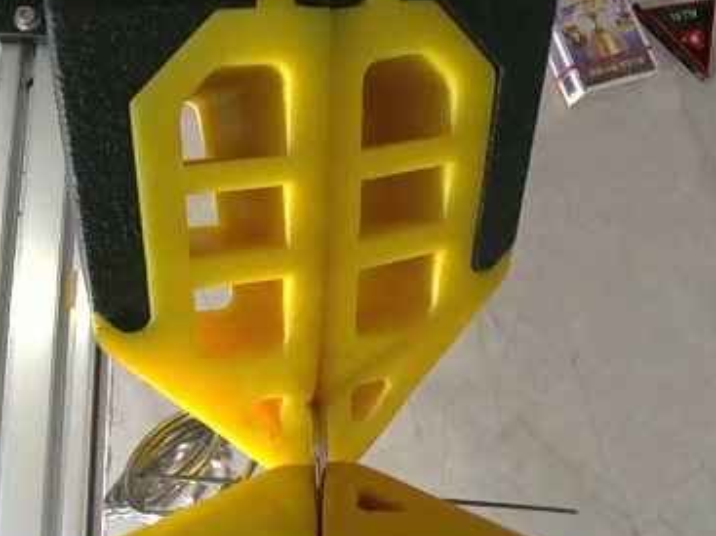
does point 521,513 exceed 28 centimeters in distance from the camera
Yes
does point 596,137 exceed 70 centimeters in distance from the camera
No
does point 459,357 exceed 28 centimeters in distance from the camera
Yes
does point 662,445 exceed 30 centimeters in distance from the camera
Yes
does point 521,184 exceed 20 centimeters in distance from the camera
No
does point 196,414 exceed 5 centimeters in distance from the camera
Yes
